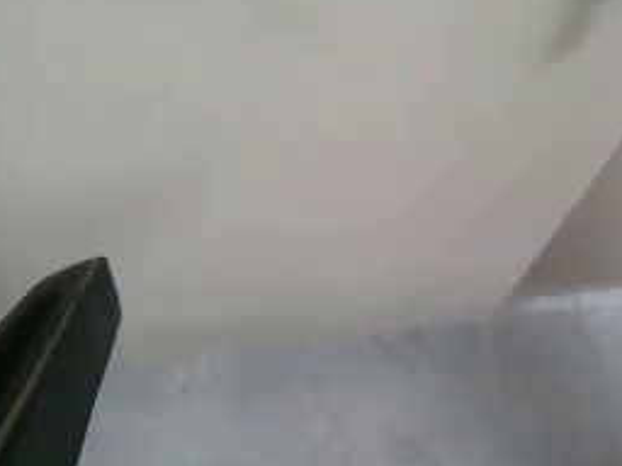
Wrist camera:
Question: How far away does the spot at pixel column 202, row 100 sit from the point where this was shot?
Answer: approximately 36.6 centimeters

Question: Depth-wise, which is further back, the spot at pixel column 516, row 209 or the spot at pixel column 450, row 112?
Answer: the spot at pixel column 516, row 209

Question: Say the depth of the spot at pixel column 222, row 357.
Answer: approximately 81.1 centimeters

